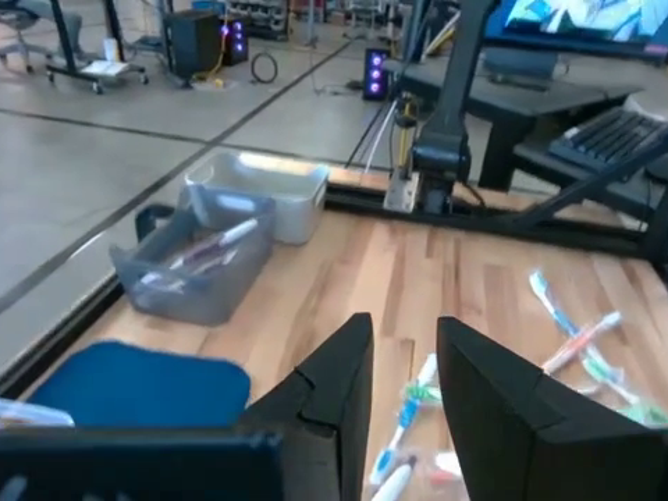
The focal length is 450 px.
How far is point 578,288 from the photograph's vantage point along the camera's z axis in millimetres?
622

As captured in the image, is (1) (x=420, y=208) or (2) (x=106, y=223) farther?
(2) (x=106, y=223)

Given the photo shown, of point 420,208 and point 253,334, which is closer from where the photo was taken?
point 253,334

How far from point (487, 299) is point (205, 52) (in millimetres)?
4359

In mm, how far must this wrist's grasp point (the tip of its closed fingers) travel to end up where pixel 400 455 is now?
337

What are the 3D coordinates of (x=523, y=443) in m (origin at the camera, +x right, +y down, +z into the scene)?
(0.026, 0.026, 0.059)

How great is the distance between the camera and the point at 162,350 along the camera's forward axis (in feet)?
1.624

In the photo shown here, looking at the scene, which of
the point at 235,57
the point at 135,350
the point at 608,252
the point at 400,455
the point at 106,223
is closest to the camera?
the point at 400,455

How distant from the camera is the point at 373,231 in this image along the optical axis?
0.728 metres

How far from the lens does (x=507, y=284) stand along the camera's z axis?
62.5 centimetres

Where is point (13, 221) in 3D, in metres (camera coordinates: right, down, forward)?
(-1.586, -0.141, 2.331)

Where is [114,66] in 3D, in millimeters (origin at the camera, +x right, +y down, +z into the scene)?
(-1951, -1650, 4159)

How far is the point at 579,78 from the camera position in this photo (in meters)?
1.170

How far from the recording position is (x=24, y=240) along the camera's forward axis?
2.206m

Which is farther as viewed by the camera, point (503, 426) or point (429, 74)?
point (429, 74)

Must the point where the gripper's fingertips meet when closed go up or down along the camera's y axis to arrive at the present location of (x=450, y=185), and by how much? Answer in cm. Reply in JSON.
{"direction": "up", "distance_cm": 12.7}

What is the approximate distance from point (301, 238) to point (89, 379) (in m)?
0.328

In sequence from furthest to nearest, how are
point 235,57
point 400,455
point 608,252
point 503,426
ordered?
point 235,57
point 608,252
point 400,455
point 503,426

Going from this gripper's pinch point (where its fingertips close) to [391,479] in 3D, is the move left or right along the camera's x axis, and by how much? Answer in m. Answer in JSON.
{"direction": "right", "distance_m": 0.031}

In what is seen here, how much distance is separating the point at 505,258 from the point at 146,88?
176.68 inches

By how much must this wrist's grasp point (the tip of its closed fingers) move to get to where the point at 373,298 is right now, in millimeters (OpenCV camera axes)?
(35, 43, 480)

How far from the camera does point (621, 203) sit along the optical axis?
0.742 metres

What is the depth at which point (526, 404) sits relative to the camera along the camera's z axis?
0.063 meters

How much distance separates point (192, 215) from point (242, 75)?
14.848 ft

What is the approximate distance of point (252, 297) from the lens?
57.7 centimetres

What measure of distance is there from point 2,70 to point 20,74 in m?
0.233

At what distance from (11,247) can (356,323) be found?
2.519 metres
